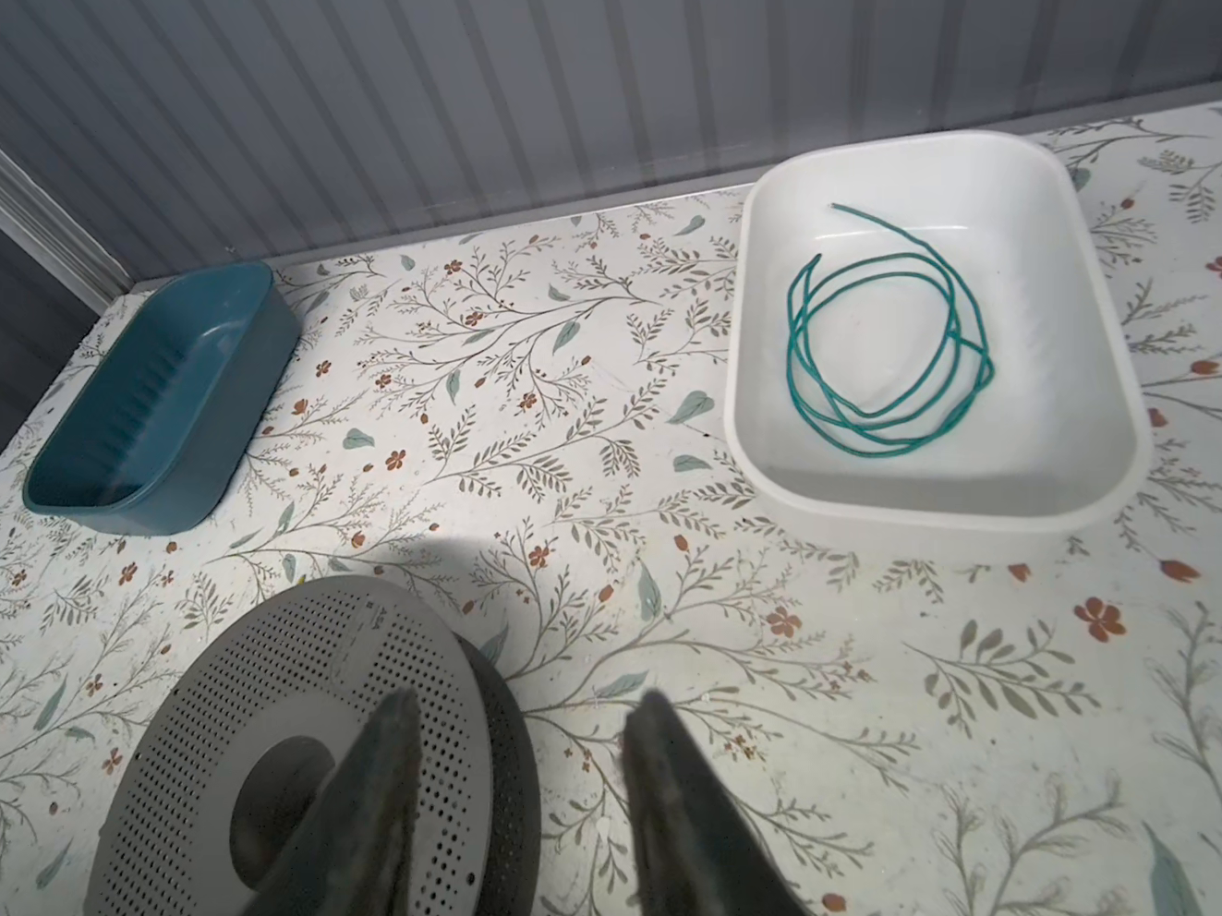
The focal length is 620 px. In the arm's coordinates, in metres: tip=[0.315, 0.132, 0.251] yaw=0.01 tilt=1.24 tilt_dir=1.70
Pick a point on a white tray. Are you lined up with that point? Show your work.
White tray: at (1040, 464)
Spot straight below the gripper: (709, 896)
Offset right in the image: about 0.196 m
Offset up in the image: about 0.149 m
Image right, in the arm's axes = (cos(yaw), sin(yaw)) = (cos(0.01), sin(0.01)) = (1.000, 0.010)
Image up, in the arm's axes = (-sin(yaw), cos(yaw)) = (-0.010, 1.000)
Move = offset right * image right + offset up * image up = 0.196 * (1.000, 0.010) + 0.149 * (-0.010, 1.000) = (0.195, 0.151) m
Target = tip + move = (0.315, 0.132) + (0.195, 0.151) = (0.510, 0.283) m
Length of the move = sqrt(0.195^2 + 0.151^2) = 0.247 m
Lined up (within 0.02 m)? 0.247 >= 0.02, so no
